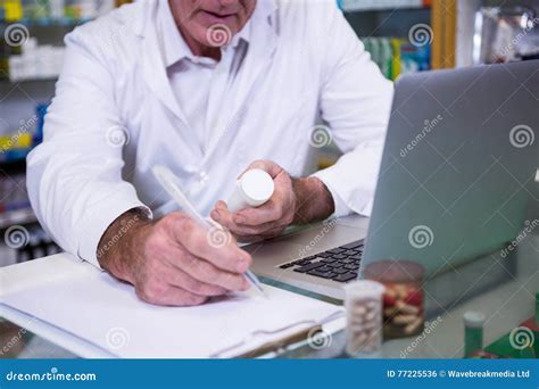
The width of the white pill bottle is 3.8 cm.
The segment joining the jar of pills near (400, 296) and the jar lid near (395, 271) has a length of 2.6 cm.
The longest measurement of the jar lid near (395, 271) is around 5.7 cm.
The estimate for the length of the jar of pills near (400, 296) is 7.2 cm.
